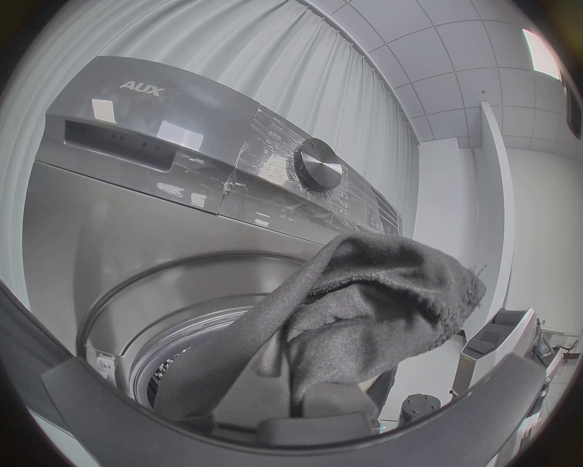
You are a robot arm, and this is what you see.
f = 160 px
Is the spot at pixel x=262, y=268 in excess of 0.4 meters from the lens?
Nope.
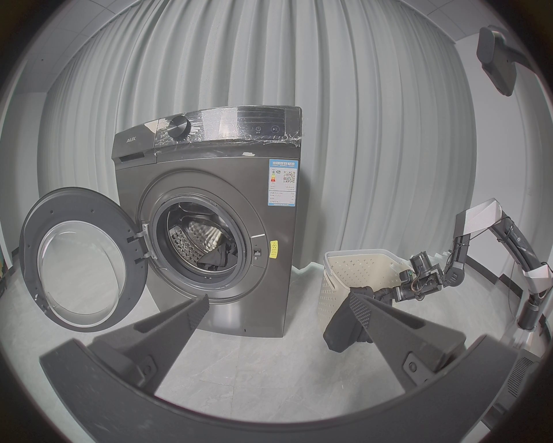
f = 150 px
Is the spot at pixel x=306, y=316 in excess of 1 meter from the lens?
Nope.
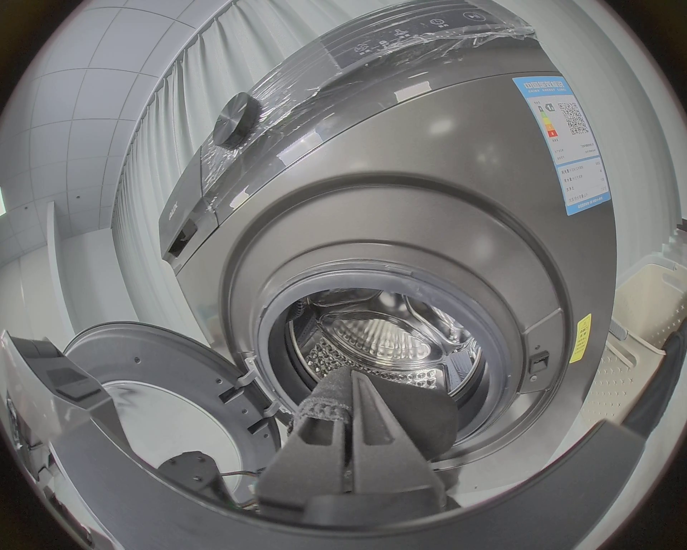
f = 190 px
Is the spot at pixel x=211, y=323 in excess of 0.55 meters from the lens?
Nope.
